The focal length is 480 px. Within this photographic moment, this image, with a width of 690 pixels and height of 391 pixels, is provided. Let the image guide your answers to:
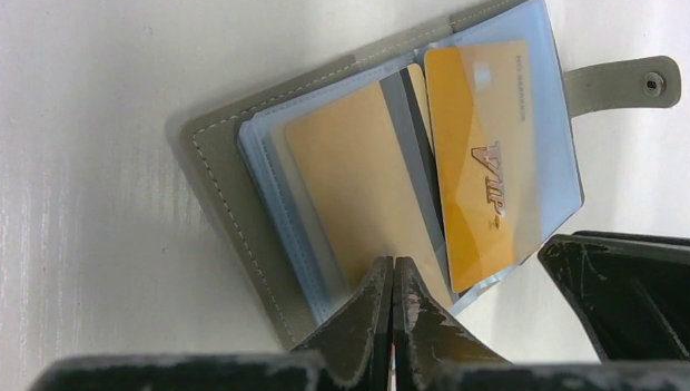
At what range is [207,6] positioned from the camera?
0.409 ft

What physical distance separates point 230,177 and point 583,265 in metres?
0.113

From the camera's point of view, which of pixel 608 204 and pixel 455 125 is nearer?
pixel 455 125

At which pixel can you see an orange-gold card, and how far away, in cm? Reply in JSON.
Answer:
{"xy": [482, 156], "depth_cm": 16.8}

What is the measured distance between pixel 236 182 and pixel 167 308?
0.035 metres

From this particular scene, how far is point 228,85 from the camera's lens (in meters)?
0.129

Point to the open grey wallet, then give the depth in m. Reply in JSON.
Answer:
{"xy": [219, 177], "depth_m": 0.126}

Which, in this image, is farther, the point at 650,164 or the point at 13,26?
the point at 650,164

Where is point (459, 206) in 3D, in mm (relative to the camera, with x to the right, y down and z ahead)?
(40, 4, 164)

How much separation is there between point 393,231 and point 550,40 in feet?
0.341

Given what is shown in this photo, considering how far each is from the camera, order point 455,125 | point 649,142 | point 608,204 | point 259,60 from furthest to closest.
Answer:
point 649,142 → point 608,204 → point 455,125 → point 259,60

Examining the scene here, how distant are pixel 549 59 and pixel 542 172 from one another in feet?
0.147

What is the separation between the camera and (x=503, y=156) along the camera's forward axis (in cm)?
17.4

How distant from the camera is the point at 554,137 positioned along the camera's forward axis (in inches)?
7.54

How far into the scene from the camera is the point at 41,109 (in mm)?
108

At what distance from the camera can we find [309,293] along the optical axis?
13.7cm

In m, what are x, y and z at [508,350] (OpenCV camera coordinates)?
(0.071, 0.068, 0.202)

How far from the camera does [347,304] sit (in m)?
0.102

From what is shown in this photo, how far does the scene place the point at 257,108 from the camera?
0.129 meters
